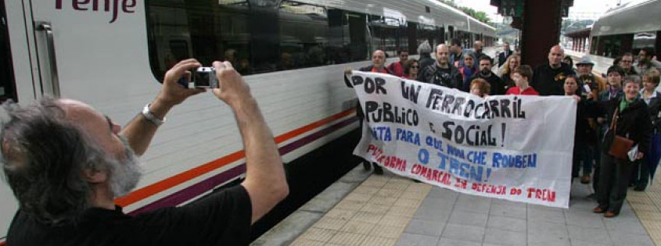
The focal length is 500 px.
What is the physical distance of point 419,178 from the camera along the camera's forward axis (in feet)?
19.2

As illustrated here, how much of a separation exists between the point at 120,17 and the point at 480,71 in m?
4.64

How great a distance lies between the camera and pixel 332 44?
6940 mm

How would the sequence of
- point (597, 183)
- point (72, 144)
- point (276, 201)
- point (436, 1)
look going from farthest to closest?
point (436, 1) → point (597, 183) → point (276, 201) → point (72, 144)

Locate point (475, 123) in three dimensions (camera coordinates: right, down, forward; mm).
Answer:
(1544, 8, 5336)

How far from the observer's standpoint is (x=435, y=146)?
574 centimetres

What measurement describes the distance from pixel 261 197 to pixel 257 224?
13.4 ft

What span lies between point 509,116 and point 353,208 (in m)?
1.88

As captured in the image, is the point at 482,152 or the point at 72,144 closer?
the point at 72,144

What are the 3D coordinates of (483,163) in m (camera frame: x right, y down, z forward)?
(1.64, 0.44, 5.36)

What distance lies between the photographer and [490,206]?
515 centimetres

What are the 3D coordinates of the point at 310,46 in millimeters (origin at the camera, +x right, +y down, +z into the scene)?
(-244, -960, 6273)

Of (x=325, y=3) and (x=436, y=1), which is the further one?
(x=436, y=1)

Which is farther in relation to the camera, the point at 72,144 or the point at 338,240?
the point at 338,240

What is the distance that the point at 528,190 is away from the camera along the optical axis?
203 inches

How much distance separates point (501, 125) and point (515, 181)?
1.98 ft

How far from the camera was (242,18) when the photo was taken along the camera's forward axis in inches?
186

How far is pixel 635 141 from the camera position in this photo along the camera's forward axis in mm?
4607

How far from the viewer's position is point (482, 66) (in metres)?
6.44

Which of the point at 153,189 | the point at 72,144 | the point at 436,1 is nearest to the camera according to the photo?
the point at 72,144

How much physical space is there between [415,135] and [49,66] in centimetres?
404

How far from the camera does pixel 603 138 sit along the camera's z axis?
15.9ft

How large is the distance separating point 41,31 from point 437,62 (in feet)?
15.9
